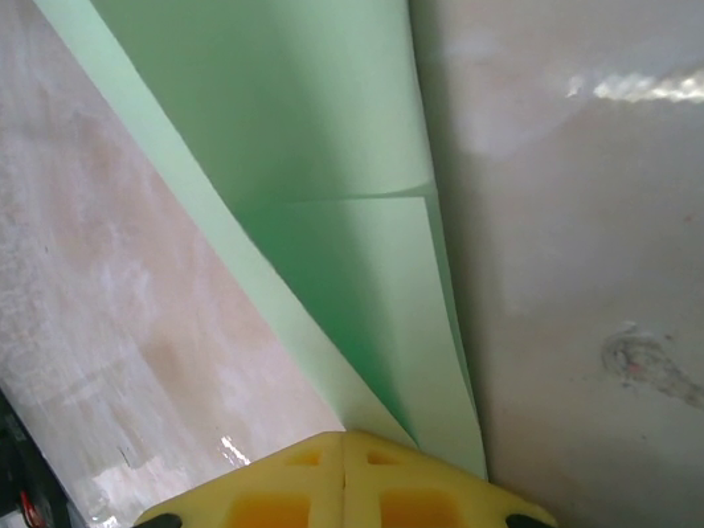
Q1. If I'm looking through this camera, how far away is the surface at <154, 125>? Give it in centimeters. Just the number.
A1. 11.4

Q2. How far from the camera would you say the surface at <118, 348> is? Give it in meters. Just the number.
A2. 0.176

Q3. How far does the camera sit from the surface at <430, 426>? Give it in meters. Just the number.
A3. 0.076

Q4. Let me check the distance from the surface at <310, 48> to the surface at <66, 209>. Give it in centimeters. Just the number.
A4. 14.5

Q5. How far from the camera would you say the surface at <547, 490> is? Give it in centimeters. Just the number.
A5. 6.6

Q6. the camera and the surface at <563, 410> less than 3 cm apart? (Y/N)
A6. N

